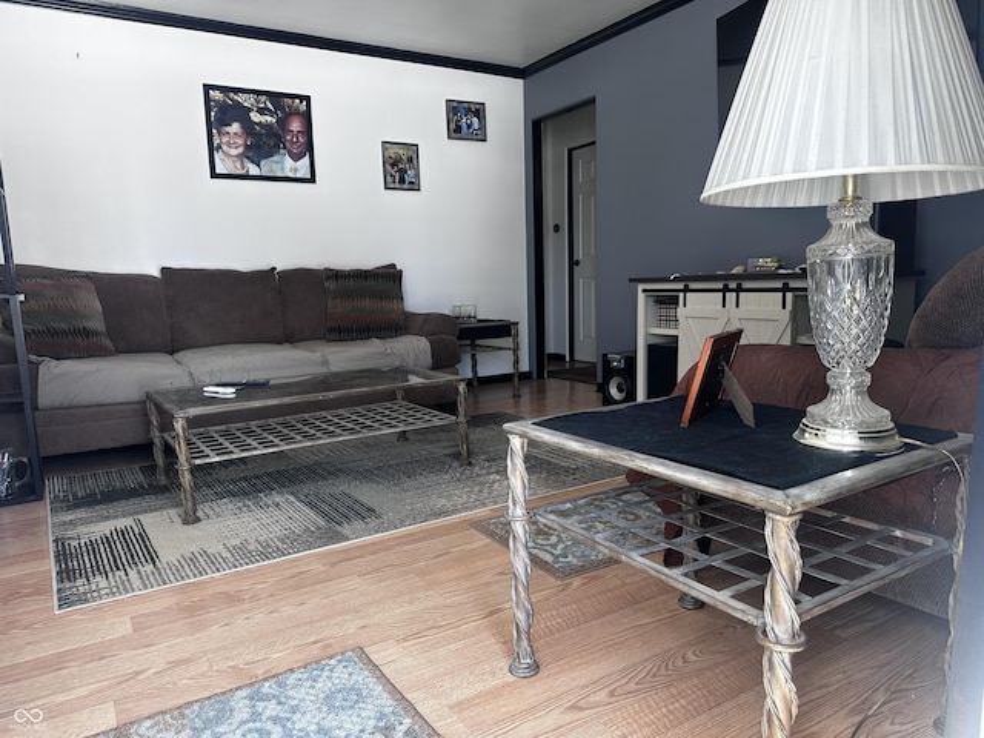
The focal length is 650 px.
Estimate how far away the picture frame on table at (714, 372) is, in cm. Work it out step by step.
Edges: (741, 329), (682, 426)
Actual size ≈ 21.2 cm
Size in the image = sqrt((741 - 682)^2 + (426 - 329)^2) = 114 px
Distance from the camera = focal length * actual size / size in the image = 650 * 21.2 / 114 = 120.9 cm
